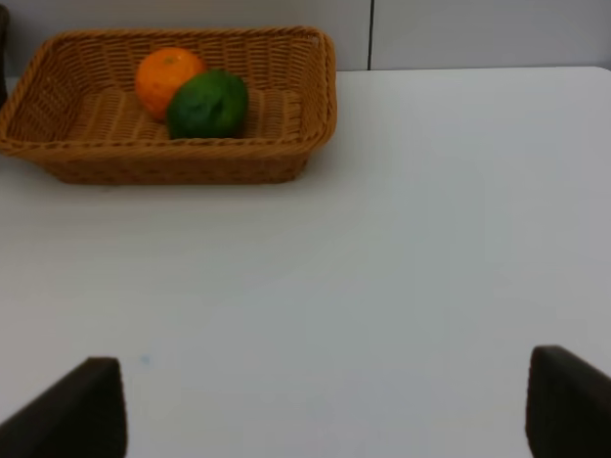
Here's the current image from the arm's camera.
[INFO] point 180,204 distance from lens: 54.0 centimeters
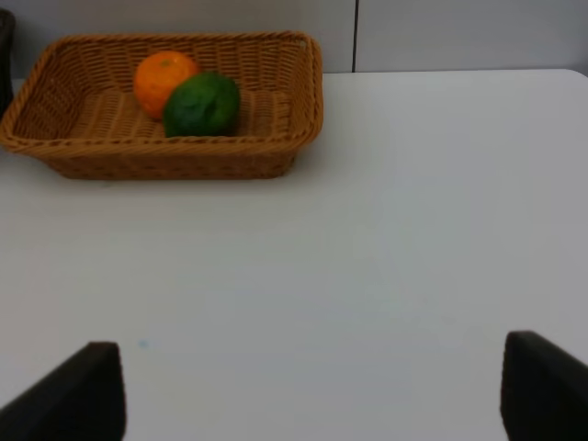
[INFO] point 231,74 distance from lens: 64.2 centimeters
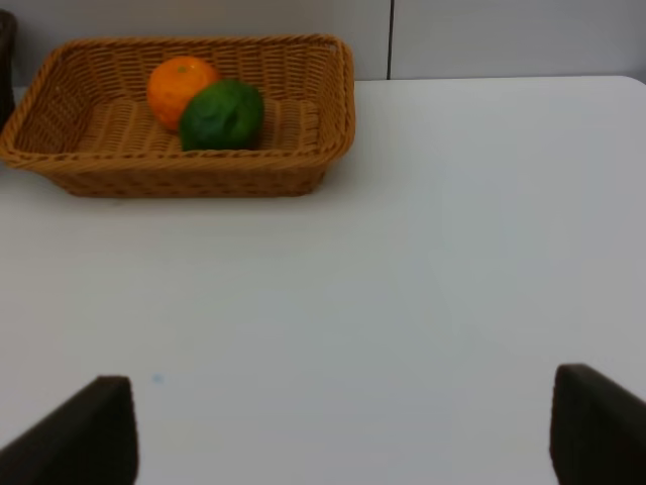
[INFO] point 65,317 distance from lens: 46.9 centimeters
